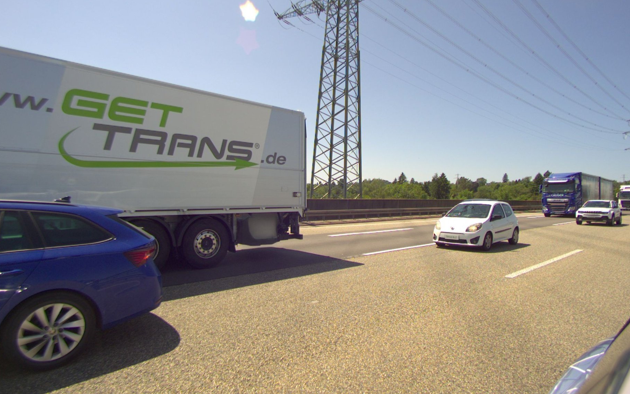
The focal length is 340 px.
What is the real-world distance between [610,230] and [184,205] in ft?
65.5

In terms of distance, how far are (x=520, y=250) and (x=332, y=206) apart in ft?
43.0

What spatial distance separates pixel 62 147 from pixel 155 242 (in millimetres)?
3155

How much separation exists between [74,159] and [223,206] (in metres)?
2.80

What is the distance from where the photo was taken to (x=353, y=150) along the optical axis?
5583cm

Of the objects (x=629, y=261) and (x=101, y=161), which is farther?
(x=629, y=261)

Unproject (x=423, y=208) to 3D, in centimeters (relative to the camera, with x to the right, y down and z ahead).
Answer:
(853, 87, 2733)

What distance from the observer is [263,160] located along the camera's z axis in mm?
8084

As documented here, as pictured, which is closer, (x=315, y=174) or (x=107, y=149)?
(x=107, y=149)

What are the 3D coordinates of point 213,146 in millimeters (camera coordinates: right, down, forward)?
(-2156, -1021, 7215)

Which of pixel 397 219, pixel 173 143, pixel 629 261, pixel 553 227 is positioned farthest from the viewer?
pixel 397 219

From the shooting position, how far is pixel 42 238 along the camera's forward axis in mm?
2997

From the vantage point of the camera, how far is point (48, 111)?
5.37 metres

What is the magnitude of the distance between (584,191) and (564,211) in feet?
9.35

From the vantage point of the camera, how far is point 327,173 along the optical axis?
60.8 m

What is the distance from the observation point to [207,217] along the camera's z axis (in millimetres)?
7651

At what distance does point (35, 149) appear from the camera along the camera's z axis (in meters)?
5.25

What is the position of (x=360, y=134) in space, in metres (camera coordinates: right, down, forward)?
(7.62, -10.10, 58.23)

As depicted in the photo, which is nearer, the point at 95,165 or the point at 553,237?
the point at 95,165

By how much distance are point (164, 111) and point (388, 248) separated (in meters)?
7.00

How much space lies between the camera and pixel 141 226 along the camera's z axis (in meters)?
3.99

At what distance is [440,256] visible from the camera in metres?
9.12

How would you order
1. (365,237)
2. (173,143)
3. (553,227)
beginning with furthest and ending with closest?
(553,227)
(365,237)
(173,143)
